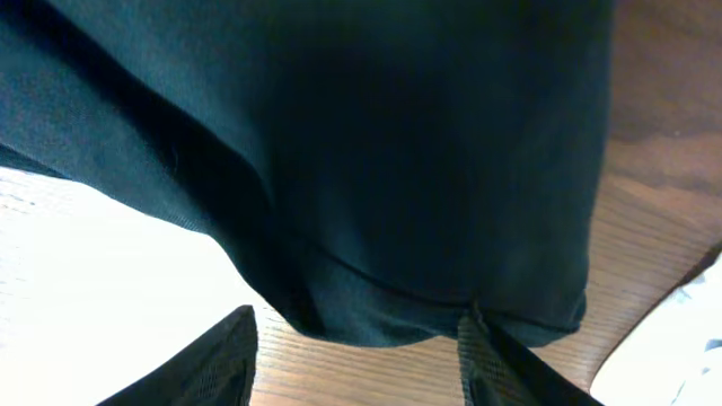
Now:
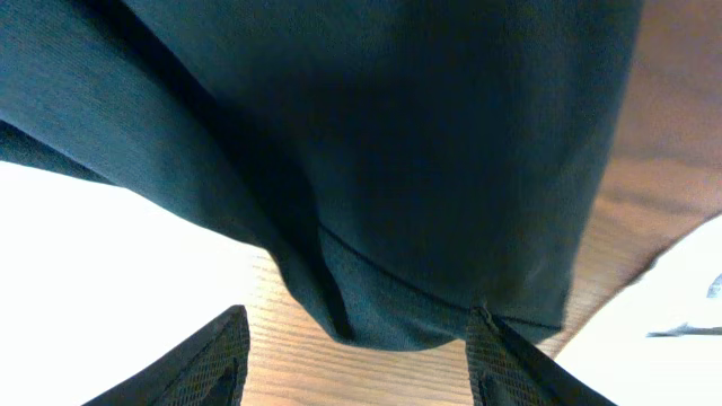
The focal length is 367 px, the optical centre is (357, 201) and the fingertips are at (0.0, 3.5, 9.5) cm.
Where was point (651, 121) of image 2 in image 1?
[688, 90]
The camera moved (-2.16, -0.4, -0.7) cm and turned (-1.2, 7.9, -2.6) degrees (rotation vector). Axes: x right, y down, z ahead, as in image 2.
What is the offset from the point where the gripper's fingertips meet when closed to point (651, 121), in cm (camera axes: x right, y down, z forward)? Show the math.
In image 1: (688, 90)
Lens distortion: small
With the camera's turn undone = (688, 90) rotated by (1.2, -7.9, 2.6) degrees = (612, 106)
Disparity in x = 612 - 651 = -39 px
Pixels from centre = 612 - 357 = 255 px
Depth = (focal length · move right - pixels from centre · move ahead) / disparity = (367 · (-2.16) - 255 · (-0.7)) / (-39) = (-792.72 - (-178.5)) / (-39) = -614.22 / (-39) = 15.7 cm
Right of the camera ≈ 12.7 cm
Down from the camera ≈ -3.5 cm
Offset = (right, down, depth) - fingertips = (12.7, -3.5, 15.7) - (0.0, 3.5, 9.5) = (12.7, -7.0, 6.2) cm
If I closed now, would that point be between the fingertips? no
